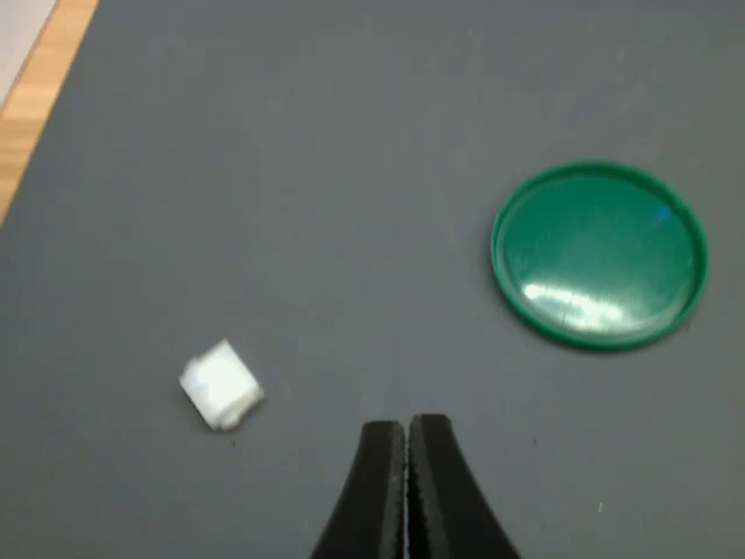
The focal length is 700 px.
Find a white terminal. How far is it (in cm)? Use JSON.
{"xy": [221, 384], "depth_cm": 27.6}
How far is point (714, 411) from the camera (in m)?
0.26
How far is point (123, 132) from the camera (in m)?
0.37
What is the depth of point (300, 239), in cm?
31.9
